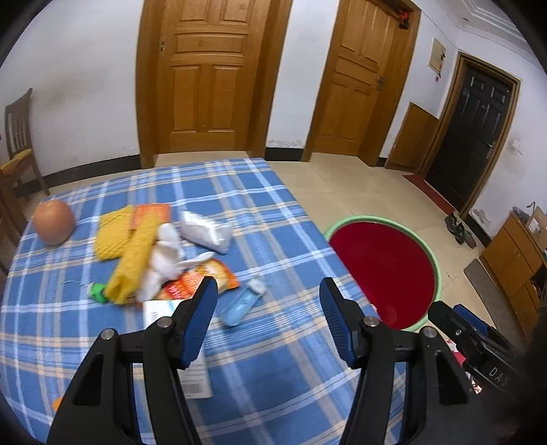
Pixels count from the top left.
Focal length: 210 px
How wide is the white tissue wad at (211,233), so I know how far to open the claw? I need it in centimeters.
It measures about 3.4 cm.

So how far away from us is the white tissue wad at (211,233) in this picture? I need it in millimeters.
239 mm from the camera.

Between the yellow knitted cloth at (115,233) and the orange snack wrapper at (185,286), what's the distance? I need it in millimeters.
~129 mm

